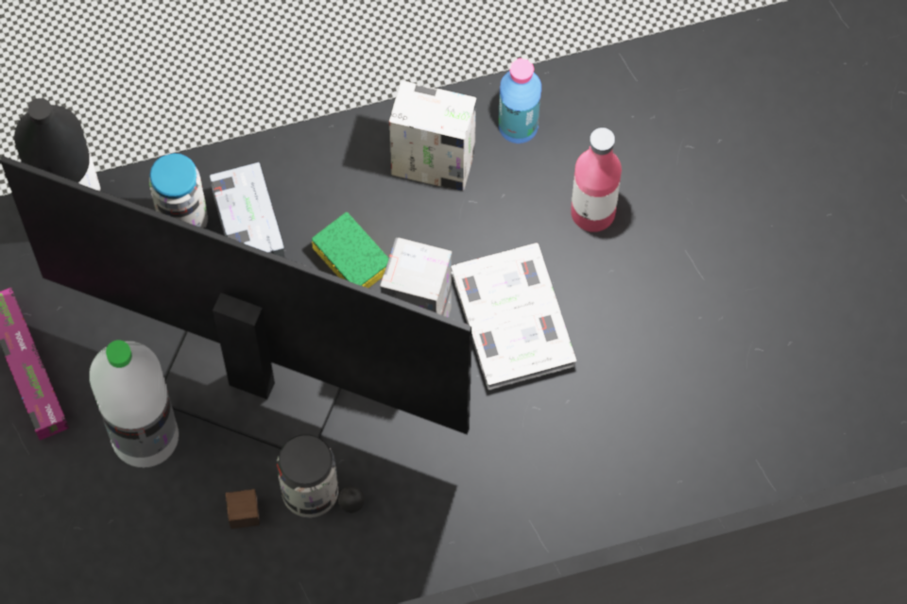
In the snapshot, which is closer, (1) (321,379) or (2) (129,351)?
(2) (129,351)

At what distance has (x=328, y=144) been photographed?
144.40 inches

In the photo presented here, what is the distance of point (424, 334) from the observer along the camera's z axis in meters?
3.150

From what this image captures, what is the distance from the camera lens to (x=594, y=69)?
3.712 meters

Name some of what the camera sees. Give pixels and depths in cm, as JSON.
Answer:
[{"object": "bottle", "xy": [596, 184], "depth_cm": 348.5}]

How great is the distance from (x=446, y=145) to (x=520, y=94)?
0.400 ft

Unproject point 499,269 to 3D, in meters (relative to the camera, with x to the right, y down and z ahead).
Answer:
(0.061, -0.043, 3.577)

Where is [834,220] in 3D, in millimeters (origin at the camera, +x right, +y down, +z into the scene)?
(515, -110, 3629)

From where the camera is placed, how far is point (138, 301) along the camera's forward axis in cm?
344.2

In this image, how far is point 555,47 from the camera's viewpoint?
4727 mm

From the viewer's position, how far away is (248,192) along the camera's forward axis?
140.19 inches

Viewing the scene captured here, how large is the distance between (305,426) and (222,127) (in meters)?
1.267

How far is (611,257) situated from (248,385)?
521 millimetres

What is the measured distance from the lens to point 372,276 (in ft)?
11.688

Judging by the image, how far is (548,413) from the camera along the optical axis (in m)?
3.525

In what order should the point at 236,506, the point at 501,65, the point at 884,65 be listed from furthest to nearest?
1. the point at 501,65
2. the point at 884,65
3. the point at 236,506

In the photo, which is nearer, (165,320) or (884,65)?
(165,320)

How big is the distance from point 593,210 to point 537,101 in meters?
0.165
